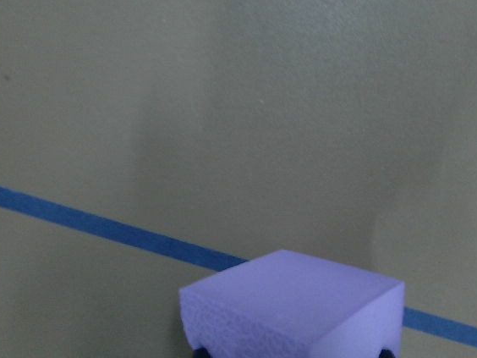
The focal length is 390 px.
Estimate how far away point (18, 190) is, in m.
0.220
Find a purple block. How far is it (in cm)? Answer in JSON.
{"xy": [286, 303], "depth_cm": 14.3}
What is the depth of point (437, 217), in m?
0.221
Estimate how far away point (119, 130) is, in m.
0.219
